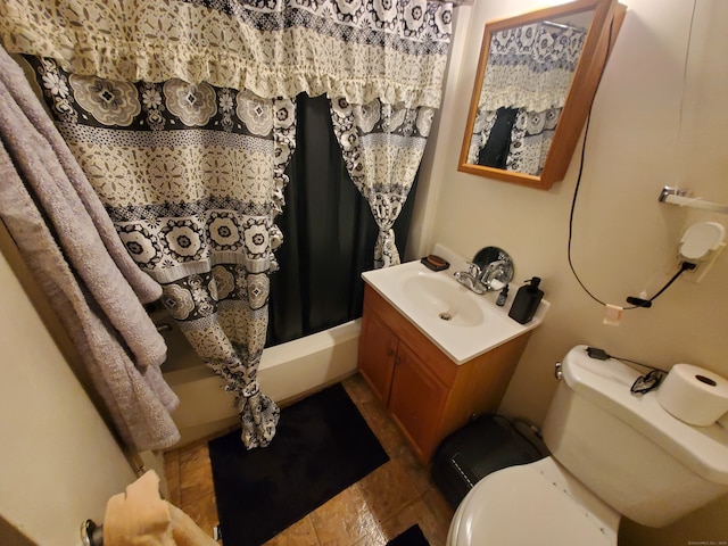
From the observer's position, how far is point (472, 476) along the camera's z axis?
3.40ft

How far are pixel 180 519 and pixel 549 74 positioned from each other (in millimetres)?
1572

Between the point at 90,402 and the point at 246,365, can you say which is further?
the point at 246,365

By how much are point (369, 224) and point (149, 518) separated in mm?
1181

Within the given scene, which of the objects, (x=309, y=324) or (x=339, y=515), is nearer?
(x=339, y=515)

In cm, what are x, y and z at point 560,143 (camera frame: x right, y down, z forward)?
(62, -41, 88)

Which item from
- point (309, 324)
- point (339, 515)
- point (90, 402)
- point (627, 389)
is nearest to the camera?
point (90, 402)

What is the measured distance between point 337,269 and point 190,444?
1088 millimetres

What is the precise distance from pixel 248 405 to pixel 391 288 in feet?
2.76

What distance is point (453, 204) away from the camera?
1.36 meters

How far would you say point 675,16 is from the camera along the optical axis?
0.68 m

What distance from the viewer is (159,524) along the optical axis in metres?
0.48

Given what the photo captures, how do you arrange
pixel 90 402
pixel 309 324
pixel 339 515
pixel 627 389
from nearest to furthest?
pixel 90 402
pixel 627 389
pixel 339 515
pixel 309 324

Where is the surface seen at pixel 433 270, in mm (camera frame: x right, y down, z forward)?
(348, -14, 1394)

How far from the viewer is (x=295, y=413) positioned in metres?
1.49

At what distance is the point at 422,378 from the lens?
3.67 ft

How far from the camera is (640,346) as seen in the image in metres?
0.85

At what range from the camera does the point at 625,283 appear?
0.86 metres

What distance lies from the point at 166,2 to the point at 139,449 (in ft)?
3.95

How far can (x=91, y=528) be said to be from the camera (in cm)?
49

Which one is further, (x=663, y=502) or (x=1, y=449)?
(x=663, y=502)

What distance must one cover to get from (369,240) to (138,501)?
1180 millimetres

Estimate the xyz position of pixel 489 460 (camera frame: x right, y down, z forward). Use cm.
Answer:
(48, 71, 106)
